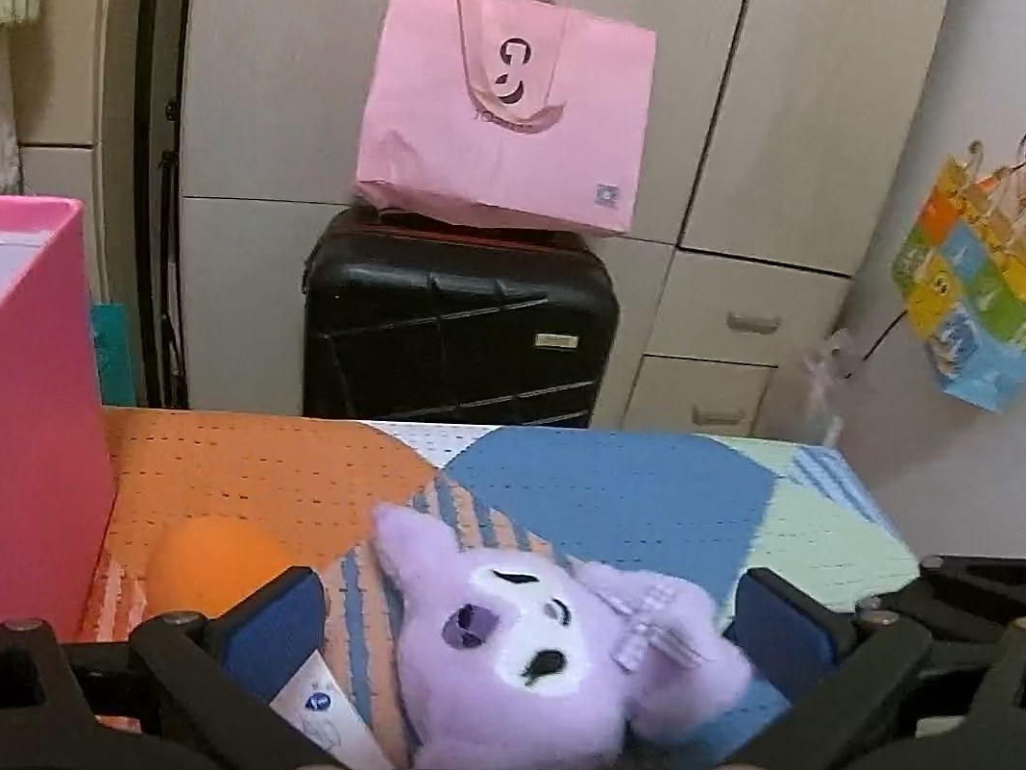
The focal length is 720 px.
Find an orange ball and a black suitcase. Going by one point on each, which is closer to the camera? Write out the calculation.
Orange ball: pixel (209, 563), depth ≈ 16.8 cm
Black suitcase: pixel (428, 320), depth ≈ 75.1 cm
Compare the depths: 16.8 < 75.1
Closer to the camera: orange ball
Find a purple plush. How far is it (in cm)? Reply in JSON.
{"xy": [529, 663], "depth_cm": 16.6}
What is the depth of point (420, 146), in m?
0.726
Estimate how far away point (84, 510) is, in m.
0.187
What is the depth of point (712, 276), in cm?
104.6
